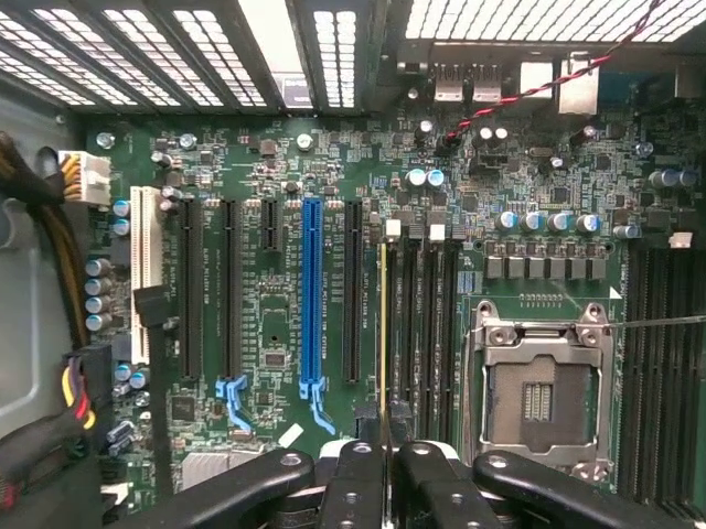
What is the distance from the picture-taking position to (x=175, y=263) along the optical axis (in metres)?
0.22

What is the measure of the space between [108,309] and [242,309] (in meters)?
0.07

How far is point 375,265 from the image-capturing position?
22.1cm

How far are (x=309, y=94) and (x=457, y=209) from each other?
9.1 centimetres

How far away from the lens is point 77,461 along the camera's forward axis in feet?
0.64

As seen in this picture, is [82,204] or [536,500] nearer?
[536,500]

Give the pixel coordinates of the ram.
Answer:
[384, 331]

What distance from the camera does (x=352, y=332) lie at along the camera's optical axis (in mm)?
215

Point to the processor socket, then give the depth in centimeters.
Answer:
[541,386], 22.3 centimeters

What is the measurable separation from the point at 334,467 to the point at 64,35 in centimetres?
15.5

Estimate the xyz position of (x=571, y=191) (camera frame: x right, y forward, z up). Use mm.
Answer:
(112, 219, 40)

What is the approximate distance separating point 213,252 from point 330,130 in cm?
8.6

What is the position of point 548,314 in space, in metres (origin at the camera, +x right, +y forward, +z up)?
(0.101, 0.222, -0.023)

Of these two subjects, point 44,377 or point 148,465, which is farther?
point 148,465

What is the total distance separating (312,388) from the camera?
8.27 inches

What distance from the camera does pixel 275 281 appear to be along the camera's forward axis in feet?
0.73

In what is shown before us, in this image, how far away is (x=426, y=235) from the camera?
217 millimetres

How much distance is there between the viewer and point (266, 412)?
0.23 m

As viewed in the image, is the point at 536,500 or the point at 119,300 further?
the point at 119,300
